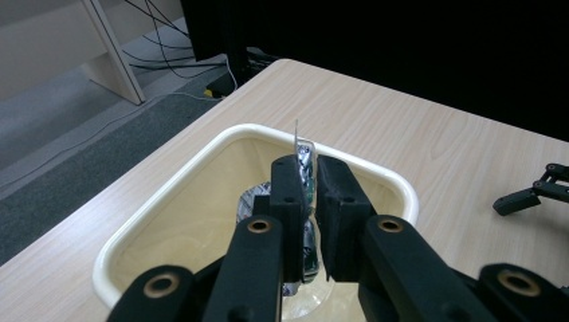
Q1. camera distance: the spot at (x=126, y=148) less than the spot at (x=138, y=65)? Yes or no?
A1. Yes.

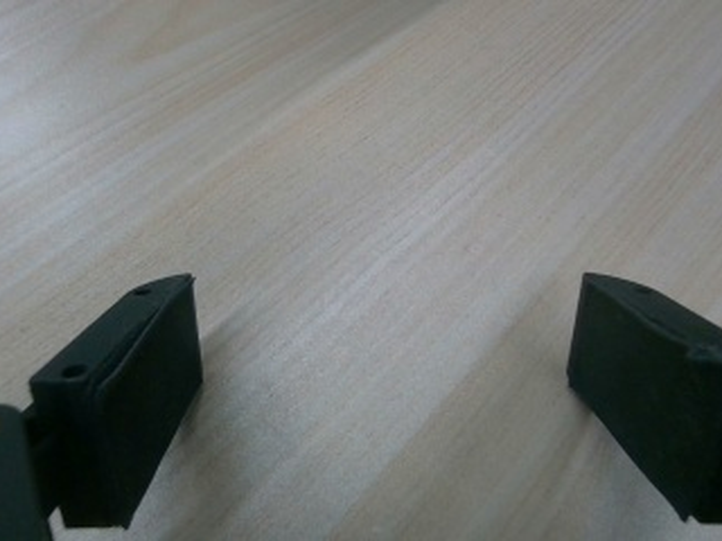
Q2. camera distance: the spot at (x=163, y=467) less than the spot at (x=678, y=334)? Yes or no?
A2. No.

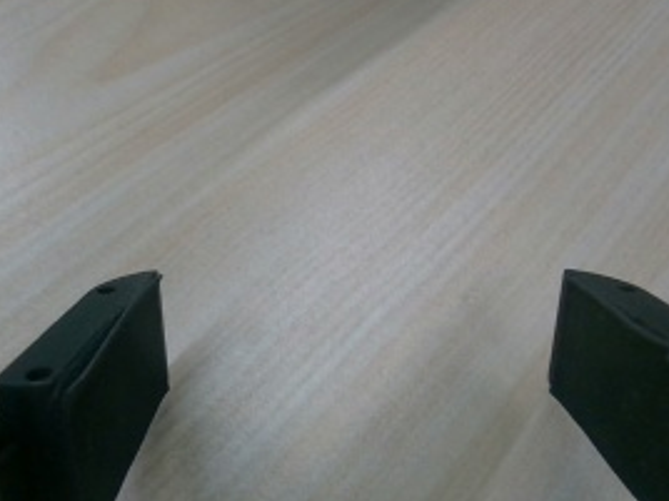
Q3. camera distance: the spot at (x=31, y=340) less than the spot at (x=245, y=175)? Yes or no?
A3. Yes.

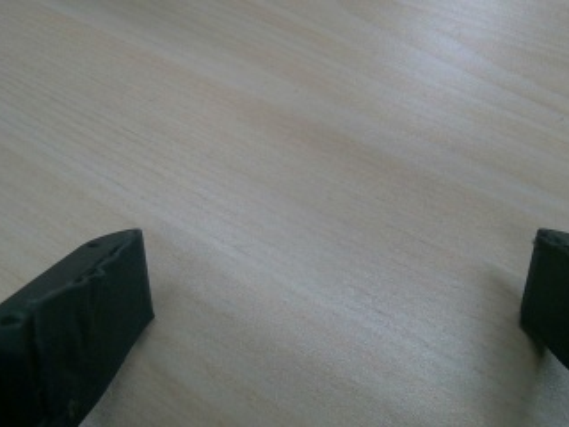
Q4. camera distance: the spot at (x=146, y=383) less than the spot at (x=464, y=114)? Yes or no?
A4. Yes.

